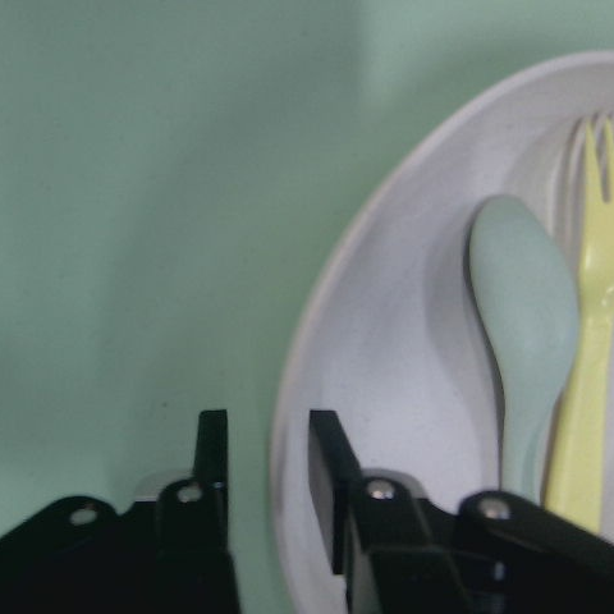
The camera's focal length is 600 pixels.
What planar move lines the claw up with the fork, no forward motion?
right 10.6 cm, down 3.4 cm
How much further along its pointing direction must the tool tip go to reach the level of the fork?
about 4.2 cm
